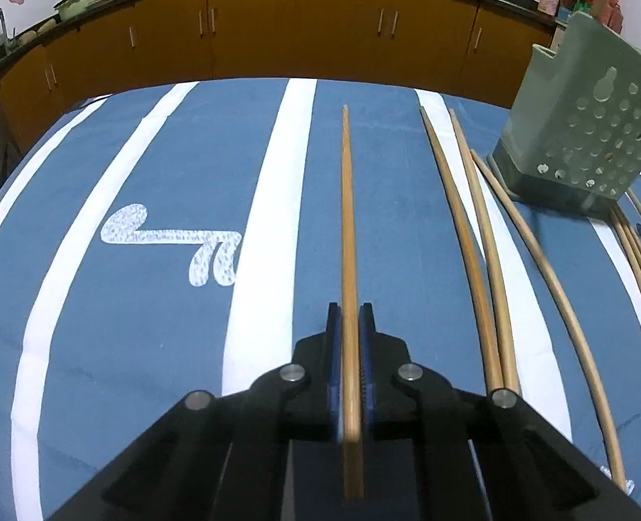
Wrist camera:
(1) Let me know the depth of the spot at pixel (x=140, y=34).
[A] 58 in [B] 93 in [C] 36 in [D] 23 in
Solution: C
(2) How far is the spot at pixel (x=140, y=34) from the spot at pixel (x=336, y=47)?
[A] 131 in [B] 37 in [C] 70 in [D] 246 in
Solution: B
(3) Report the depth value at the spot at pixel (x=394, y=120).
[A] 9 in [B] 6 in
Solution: A
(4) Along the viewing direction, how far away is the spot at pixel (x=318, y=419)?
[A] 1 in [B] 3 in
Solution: B
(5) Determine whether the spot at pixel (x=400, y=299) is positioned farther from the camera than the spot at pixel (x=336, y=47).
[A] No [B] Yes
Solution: A
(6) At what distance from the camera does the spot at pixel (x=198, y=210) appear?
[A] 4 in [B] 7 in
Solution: B
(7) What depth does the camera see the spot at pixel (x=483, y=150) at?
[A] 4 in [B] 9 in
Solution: B
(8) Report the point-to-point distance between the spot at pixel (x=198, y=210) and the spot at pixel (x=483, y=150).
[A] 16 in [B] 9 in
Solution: B
